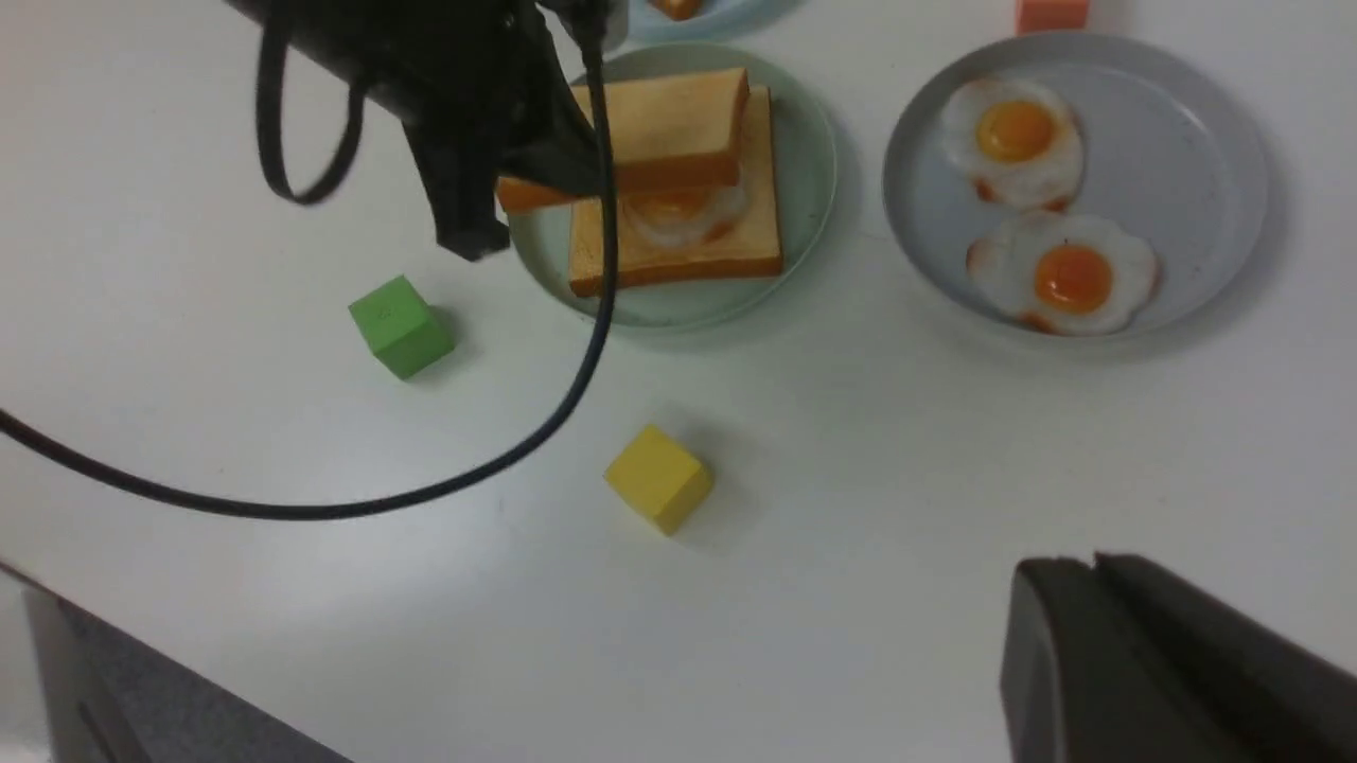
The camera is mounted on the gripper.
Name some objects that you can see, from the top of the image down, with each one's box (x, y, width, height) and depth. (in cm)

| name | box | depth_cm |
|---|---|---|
| gray plate | [883, 32, 385, 304] | 51.1 |
| light green plate | [509, 43, 329, 288] | 54.4 |
| fried egg | [941, 78, 144, 133] | 51.9 |
| fried egg | [621, 175, 129, 74] | 51.9 |
| fried egg | [966, 210, 194, 126] | 49.0 |
| green cube | [349, 276, 106, 103] | 50.7 |
| yellow cube | [605, 426, 107, 109] | 45.1 |

